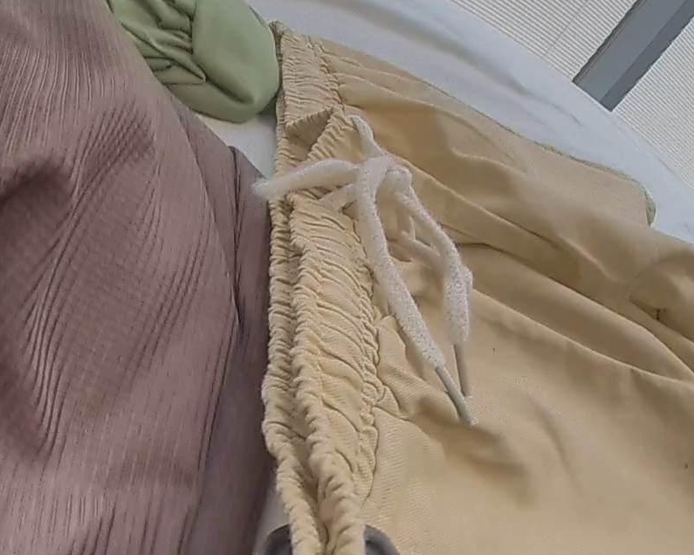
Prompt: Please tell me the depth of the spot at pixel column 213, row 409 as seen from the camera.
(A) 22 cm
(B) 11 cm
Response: B

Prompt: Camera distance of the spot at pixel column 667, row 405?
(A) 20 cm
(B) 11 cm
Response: A

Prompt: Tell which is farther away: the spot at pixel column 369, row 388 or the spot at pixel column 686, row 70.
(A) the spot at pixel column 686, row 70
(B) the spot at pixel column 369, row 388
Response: A

